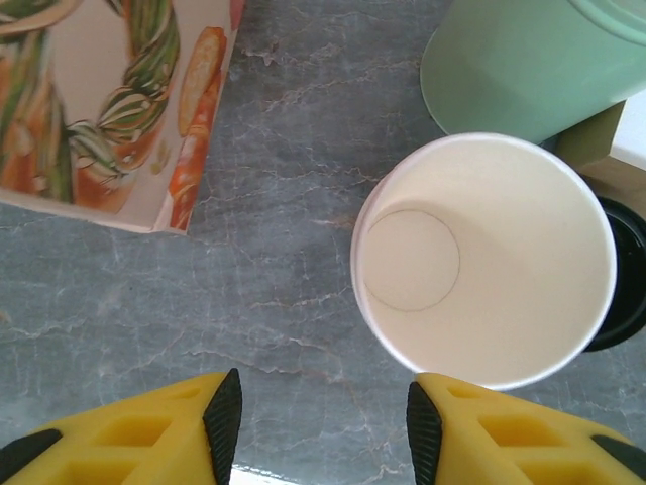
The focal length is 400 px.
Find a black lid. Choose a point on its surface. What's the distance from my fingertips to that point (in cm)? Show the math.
Where the fingertips would meet: pixel (323, 390), depth ≈ 9.4 cm
Black lid: pixel (627, 313), depth ≈ 22.9 cm
Ahead = object depth − fingertip depth = 22.9 − 9.4 = 13.5 cm
Right of the fingertips ≈ 17.9 cm
Down from the fingertips ≈ 0.6 cm
Straight-line distance = √(ahead² + right² + down²) = √(13.5² + 17.9² + 0.6²) = 22.4 cm
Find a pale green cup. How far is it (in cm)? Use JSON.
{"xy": [517, 68], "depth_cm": 17.9}
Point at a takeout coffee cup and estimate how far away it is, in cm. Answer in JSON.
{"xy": [482, 262], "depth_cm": 21.6}
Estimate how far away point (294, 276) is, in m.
0.262
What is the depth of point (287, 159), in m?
0.265
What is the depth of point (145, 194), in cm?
18.0
